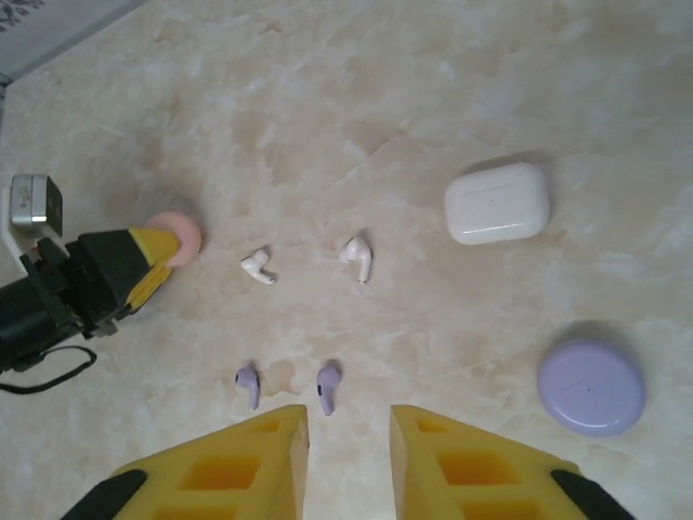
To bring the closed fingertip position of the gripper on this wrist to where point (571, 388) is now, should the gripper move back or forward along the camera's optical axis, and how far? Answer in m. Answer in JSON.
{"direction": "forward", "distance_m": 0.124}

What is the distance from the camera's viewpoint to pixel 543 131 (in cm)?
26.1

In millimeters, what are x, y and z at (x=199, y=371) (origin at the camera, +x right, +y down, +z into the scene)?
(-127, 92, 366)

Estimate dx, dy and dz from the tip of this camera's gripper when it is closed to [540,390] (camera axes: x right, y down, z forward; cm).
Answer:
(10.3, 3.2, 13.4)

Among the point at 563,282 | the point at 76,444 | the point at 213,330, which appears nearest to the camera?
the point at 563,282

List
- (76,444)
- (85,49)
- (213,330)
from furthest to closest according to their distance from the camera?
(85,49) > (76,444) > (213,330)

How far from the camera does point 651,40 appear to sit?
24.0 cm

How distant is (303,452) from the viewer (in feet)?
0.311

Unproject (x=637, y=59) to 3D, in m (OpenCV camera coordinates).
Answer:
(0.167, -0.118, 0.242)

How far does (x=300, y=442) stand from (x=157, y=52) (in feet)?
1.668

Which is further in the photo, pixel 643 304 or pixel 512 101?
pixel 512 101

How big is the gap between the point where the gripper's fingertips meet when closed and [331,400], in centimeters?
21.8

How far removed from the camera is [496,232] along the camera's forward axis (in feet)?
0.815

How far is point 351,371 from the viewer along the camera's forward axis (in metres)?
0.298

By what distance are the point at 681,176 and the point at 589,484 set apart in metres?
0.231

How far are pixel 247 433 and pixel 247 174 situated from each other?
32.5cm

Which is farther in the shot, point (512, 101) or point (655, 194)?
point (512, 101)

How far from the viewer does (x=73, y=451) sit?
434 mm

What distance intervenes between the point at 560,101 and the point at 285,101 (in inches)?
8.53

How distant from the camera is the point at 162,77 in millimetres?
456

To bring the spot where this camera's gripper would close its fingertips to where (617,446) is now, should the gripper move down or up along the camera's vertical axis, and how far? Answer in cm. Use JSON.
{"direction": "down", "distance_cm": 5.9}

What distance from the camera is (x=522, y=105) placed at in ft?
0.882

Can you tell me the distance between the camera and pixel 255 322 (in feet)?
1.133

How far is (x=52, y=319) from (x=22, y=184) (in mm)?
110

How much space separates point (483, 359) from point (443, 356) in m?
0.025

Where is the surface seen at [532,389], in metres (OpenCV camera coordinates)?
(0.106, 0.071, 0.242)
